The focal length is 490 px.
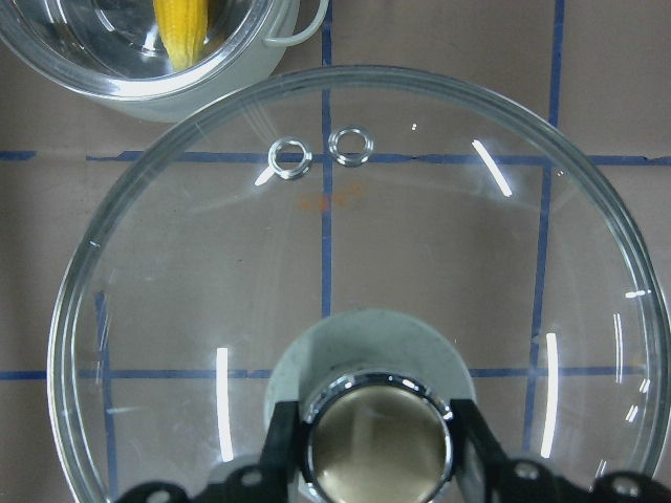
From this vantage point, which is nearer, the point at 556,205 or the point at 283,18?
the point at 283,18

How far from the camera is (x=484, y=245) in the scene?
529 mm

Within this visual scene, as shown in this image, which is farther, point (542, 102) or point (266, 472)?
point (542, 102)

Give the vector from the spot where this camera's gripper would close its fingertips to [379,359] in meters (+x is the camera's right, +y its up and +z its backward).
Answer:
(0.002, 0.022, -0.001)

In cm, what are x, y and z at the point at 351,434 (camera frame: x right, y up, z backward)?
(0.4, -5.2, -13.8)

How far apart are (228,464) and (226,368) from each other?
0.43 metres

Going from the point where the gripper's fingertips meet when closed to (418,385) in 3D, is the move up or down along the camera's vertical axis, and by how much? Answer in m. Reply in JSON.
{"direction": "up", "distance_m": 0.019}

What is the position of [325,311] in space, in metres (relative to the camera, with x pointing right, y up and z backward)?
(-0.013, -0.066, -0.533)

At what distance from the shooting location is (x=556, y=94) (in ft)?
1.66

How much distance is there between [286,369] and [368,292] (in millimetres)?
374

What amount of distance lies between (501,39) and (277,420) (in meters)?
0.48

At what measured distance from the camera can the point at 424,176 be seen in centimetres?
51.5

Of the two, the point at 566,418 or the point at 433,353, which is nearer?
the point at 433,353

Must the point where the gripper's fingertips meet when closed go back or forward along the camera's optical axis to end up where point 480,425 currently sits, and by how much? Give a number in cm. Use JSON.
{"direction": "back", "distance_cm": 2.5}

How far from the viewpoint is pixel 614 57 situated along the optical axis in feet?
1.65

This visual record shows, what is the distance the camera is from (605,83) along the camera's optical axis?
1.660 ft

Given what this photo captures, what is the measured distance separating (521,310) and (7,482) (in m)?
0.62

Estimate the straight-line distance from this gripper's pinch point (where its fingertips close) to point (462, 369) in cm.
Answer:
3.5

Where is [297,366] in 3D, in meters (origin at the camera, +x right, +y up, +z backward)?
(-0.013, -0.038, -0.161)

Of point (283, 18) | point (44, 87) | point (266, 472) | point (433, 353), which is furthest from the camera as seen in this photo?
point (44, 87)

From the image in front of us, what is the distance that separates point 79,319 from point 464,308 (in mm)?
423

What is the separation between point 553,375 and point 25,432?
1.965ft

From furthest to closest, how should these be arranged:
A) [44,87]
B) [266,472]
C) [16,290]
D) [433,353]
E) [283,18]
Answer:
[16,290]
[44,87]
[283,18]
[433,353]
[266,472]

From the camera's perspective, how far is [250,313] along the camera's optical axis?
0.53 meters

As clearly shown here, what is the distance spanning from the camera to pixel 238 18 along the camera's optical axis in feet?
1.44

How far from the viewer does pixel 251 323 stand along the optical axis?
1.728 feet

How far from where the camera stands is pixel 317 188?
0.52 metres
